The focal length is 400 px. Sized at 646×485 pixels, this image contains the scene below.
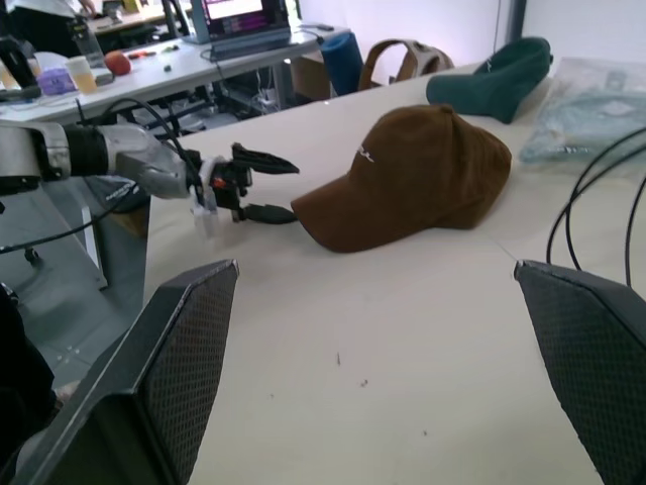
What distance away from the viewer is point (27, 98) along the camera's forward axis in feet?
4.539

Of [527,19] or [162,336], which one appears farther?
[527,19]

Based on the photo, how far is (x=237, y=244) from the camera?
1.626 ft

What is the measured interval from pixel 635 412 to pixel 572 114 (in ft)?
1.945

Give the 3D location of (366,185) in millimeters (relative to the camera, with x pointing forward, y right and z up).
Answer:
(465, 57, 67)

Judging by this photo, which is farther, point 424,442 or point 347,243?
point 347,243

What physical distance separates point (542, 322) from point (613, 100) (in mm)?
597

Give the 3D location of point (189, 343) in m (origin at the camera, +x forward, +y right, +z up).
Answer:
(0.071, -0.023, -0.018)

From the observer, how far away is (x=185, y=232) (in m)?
0.529

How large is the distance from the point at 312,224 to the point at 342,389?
0.209 meters

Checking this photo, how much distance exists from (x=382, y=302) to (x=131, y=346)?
0.352 m

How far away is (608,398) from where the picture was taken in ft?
0.228

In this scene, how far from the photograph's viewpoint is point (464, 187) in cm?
45.9

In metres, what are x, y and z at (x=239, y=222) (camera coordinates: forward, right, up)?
(0.531, -0.104, 0.026)

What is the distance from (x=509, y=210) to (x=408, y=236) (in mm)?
132

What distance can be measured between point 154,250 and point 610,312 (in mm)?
509

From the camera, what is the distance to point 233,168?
1.578 feet

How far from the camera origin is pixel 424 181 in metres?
0.446

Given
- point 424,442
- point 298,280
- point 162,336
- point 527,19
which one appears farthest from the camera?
point 527,19

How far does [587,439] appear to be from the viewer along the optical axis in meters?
0.075

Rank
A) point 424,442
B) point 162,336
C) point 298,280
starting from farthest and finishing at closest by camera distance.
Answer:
point 298,280 > point 424,442 > point 162,336

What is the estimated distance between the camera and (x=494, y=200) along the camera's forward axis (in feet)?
1.554

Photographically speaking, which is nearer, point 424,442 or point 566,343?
point 566,343
